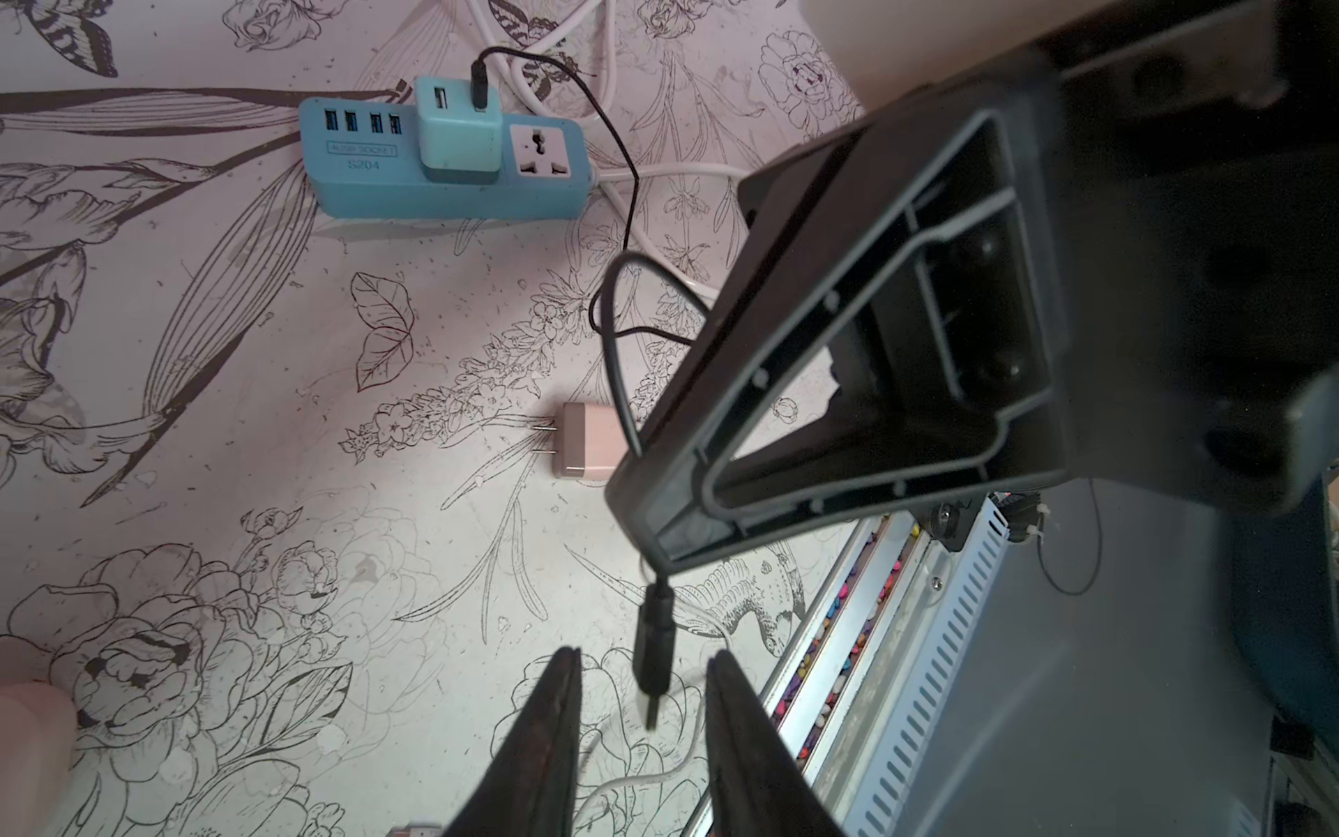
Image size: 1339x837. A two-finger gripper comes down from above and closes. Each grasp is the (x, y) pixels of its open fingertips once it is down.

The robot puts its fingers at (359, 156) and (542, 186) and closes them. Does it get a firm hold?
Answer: No

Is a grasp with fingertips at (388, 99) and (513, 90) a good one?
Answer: Yes

